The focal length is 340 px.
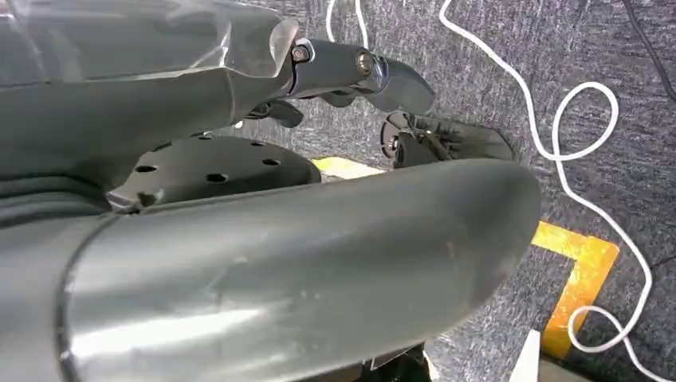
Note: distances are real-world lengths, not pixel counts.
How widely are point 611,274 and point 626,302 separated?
52 millimetres

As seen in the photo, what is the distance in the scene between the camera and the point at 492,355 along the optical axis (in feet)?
2.337

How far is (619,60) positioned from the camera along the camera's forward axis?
466mm

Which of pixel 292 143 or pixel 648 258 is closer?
pixel 648 258

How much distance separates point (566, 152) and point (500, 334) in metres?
0.385

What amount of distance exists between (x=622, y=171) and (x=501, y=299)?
0.307 meters

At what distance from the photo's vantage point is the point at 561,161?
0.534 metres

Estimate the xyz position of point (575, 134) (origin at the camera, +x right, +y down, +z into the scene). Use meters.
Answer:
(0.353, -0.090, 0.515)

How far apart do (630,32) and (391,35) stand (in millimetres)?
350

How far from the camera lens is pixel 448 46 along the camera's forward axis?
1.898 feet

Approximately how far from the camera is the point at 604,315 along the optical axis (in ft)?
1.859

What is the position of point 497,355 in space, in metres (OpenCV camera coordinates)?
(0.320, 0.339, 0.703)

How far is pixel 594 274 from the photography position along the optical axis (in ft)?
1.823

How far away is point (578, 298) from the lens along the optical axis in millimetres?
579

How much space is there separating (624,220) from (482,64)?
32.4cm

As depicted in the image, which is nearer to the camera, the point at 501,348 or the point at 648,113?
the point at 648,113

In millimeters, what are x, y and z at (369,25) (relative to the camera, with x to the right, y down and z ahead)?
(48, -315, 639)

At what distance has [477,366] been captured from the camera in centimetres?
74.3

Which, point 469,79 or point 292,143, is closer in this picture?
point 469,79

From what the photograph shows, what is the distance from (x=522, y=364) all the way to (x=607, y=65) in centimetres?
53.6

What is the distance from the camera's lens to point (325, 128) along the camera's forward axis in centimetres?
76.3
